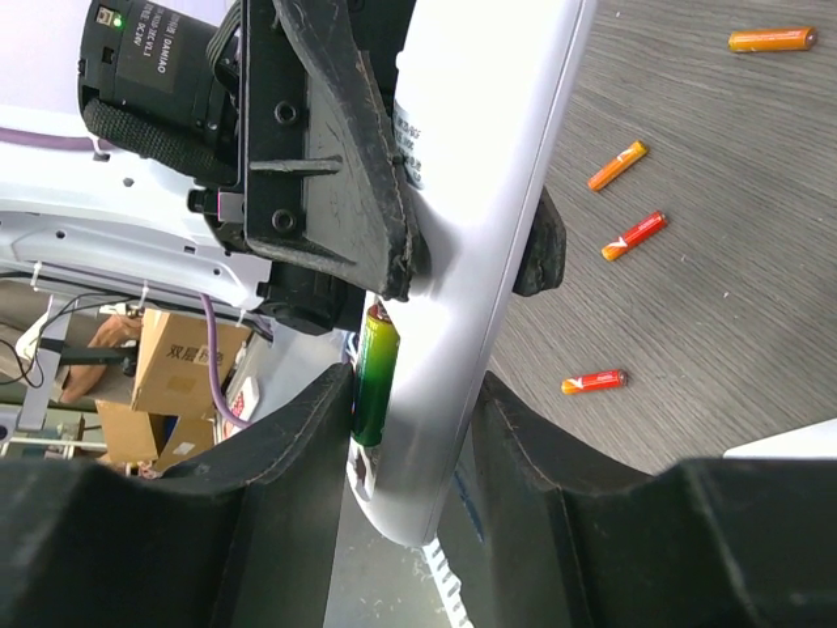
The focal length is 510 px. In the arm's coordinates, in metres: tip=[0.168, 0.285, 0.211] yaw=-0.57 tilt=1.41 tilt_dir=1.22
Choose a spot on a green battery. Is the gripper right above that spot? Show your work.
Green battery: at (379, 339)
Where the gripper would land: (728, 448)
Error right in the picture ≈ 0.019 m (measured parallel to the ground, though from here the point appears left of the landing spot)
Error up in the picture ≈ -0.001 m
Picture right, in the arm's axes = (cos(yaw), sin(yaw)) = (cos(-0.57), sin(-0.57)) = (0.842, -0.540)
Picture up, in the arm's axes = (-sin(yaw), cos(yaw)) = (0.540, 0.842)
Move = error right * picture right + error up * picture up = 0.019 * (0.842, -0.540) + (-0.001) * (0.540, 0.842) = (0.015, -0.011) m
New position = tip + move = (0.168, 0.285) + (0.015, -0.011) = (0.183, 0.274) m
Distance to move = sqrt(0.015^2 + (-0.011)^2) = 0.019 m
Lined up (within 0.02 m)? 0.019 < 0.02, so yes
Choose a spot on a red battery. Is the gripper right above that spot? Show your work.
Red battery: at (603, 380)
Where the gripper would land: (728, 448)
Error right in the picture ≈ -0.060 m
Error up in the picture ≈ 0.049 m
Picture right, in the arm's axes = (cos(yaw), sin(yaw)) = (cos(-0.57), sin(-0.57)) = (0.842, -0.540)
Picture up, in the arm's axes = (-sin(yaw), cos(yaw)) = (0.540, 0.842)
Move = error right * picture right + error up * picture up = -0.060 * (0.842, -0.540) + 0.049 * (0.540, 0.842) = (-0.024, 0.074) m
New position = tip + move = (0.168, 0.285) + (-0.024, 0.074) = (0.144, 0.359) m
Distance to move = sqrt((-0.024)^2 + 0.074^2) = 0.078 m
Lined up (within 0.02 m)? 0.078 >= 0.02, so no
